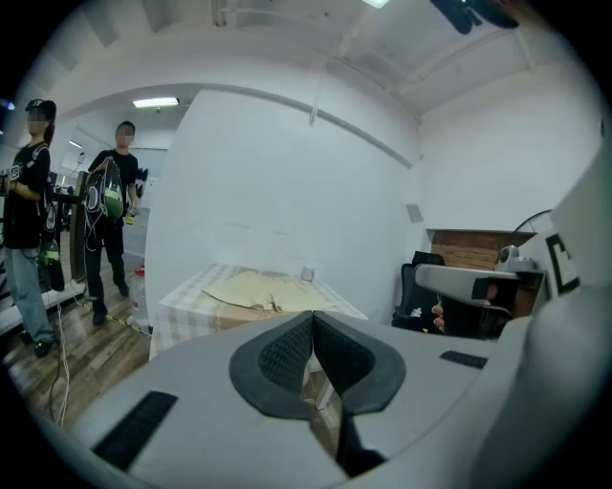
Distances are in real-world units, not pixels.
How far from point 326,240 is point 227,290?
2.568 ft

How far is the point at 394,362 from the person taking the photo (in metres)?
0.044

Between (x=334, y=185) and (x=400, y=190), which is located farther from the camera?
(x=400, y=190)

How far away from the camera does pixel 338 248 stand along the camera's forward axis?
115.8cm

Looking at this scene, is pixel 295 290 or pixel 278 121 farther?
pixel 278 121

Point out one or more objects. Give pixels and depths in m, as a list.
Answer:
- pants (253, 287): 0.665 m

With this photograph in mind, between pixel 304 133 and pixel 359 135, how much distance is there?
54.5 cm

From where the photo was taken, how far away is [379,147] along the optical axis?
1.213m

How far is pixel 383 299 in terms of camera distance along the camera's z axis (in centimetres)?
138.0

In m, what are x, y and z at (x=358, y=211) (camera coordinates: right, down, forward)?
(0.425, -0.268, 1.188)

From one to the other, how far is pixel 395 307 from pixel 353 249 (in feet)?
2.095

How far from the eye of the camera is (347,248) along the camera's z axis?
1.185 metres

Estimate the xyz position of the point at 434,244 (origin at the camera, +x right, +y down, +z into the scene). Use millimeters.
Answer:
(1395, 27, 1300)

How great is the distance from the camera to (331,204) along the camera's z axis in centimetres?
110.8

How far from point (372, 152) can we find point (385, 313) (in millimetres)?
1714

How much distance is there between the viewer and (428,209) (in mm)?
1258

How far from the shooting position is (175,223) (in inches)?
30.91

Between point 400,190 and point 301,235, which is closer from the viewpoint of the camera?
point 301,235
